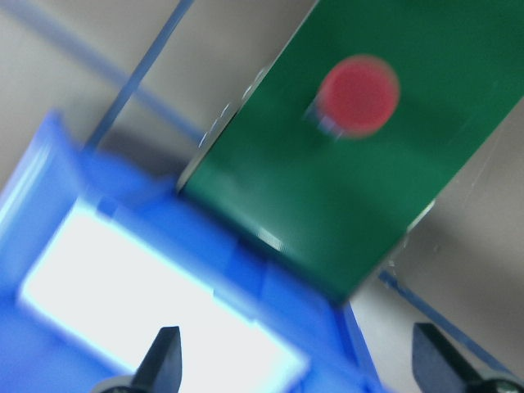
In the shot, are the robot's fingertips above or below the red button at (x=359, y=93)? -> Below.
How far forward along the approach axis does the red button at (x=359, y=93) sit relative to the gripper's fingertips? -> 5.6 centimeters.
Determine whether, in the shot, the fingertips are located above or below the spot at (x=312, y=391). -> Above.
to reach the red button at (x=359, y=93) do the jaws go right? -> Yes.
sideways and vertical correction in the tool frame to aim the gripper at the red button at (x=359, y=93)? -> Right by 3.8 centimeters; up by 10.8 centimeters.
